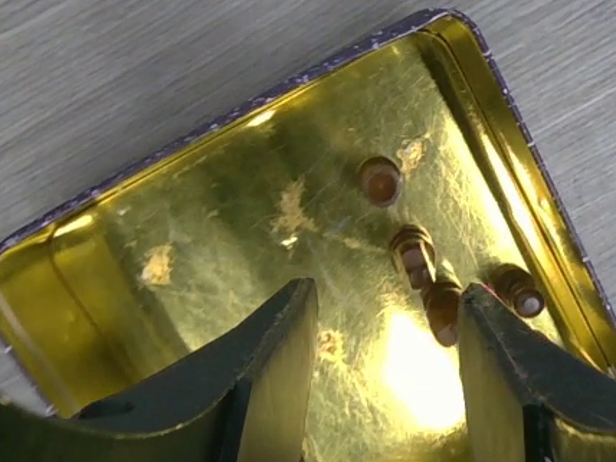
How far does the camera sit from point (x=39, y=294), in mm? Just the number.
215
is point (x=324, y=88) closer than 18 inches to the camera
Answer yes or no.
yes
